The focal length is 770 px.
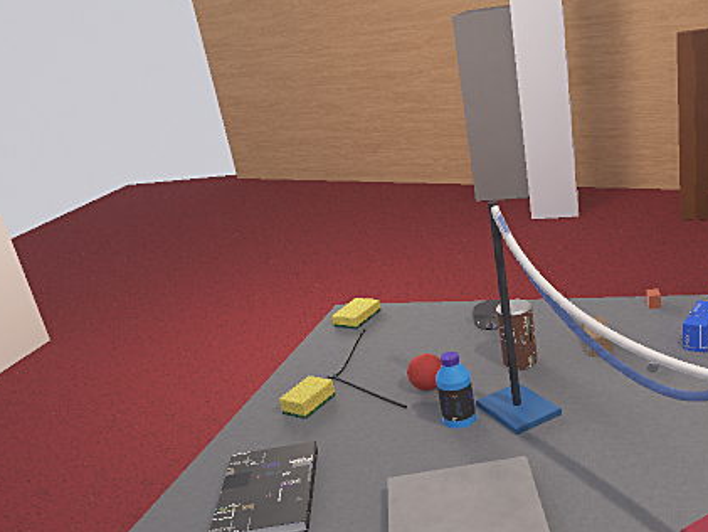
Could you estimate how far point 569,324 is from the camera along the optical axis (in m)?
1.068

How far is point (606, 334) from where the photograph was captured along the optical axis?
99.5cm

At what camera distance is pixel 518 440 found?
47.79 inches

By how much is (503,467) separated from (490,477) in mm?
30

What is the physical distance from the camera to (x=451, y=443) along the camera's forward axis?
1244 mm

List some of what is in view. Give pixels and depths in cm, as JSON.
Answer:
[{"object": "box", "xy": [466, 526], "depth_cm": 100.7}, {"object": "sponge", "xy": [306, 398], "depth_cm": 141.7}]

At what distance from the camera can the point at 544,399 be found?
128.5cm

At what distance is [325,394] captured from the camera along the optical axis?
4.763ft

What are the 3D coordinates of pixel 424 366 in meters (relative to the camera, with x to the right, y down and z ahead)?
(0.130, 0.183, 1.394)

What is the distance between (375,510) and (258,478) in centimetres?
21.5

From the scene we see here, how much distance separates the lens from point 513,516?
3.303ft

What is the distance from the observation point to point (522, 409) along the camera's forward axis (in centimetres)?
126.9

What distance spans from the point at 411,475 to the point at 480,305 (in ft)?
1.959

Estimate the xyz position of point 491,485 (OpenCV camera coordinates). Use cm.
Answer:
(19.8, 31.6, 107.8)

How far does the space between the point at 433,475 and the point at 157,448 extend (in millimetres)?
1729
